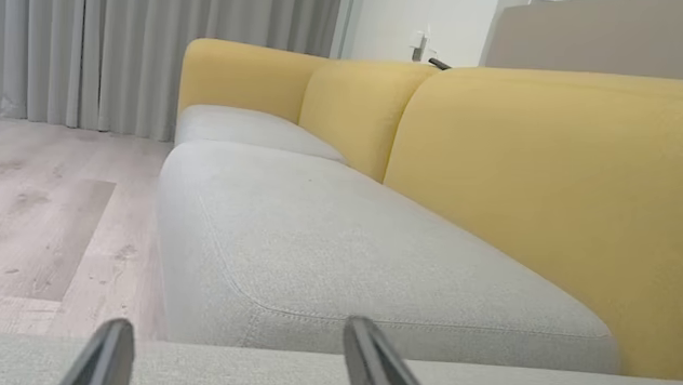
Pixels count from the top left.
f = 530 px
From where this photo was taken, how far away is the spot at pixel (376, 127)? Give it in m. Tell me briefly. In camera coordinates, the spot at pixel (376, 127) has a depth of 1.84 m.
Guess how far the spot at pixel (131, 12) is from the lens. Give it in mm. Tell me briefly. Relative to the camera, the spot at pixel (131, 12) sits at a depth of 3324 mm.
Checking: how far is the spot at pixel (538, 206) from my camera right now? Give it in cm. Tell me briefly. The range from the camera to the spot at pixel (538, 206) is 105 cm.
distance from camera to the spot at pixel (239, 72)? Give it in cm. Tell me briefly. The range from the camera to the spot at pixel (239, 72) is 278 cm.
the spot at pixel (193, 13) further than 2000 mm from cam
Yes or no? Yes.
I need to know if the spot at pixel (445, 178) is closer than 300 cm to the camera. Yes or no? Yes.
